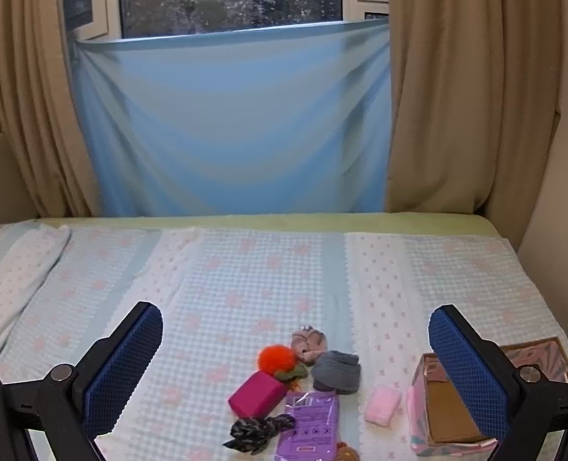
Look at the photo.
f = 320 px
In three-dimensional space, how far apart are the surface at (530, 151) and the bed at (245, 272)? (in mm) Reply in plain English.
From the surface at (530, 151) to the bed at (245, 272) it is 967 millimeters.
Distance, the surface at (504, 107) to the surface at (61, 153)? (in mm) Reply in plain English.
The real-world distance between the surface at (504, 107) and the surface at (61, 153) is approximately 1519 millimeters.
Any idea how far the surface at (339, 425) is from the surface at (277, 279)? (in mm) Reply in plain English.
The real-world distance between the surface at (339, 425) and the surface at (277, 279) is approximately 400 millimeters.
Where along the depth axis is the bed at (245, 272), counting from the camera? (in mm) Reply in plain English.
The z-distance from the camera to the bed at (245, 272) is 820 millimeters.
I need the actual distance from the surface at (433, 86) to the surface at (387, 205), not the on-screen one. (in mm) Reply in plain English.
The distance separating the surface at (433, 86) and the surface at (387, 205) is roughly 435 millimeters.
